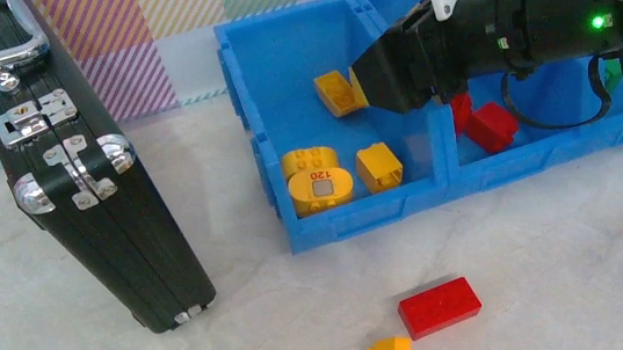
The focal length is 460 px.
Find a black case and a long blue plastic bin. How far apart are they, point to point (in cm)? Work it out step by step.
Black case: at (77, 176), depth ≈ 23.6 cm
Long blue plastic bin: at (273, 52), depth ≈ 49.3 cm
Gap across the image ≈ 18.6 cm
Depth gap = 49.3 - 23.6 = 25.7 cm
Total distance = √(gap across the image² + depth gap²) = √(18.6² + 25.7²) = 31.7 cm
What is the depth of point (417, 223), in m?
0.456
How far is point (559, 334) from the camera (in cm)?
38.7
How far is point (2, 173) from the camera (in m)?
0.530
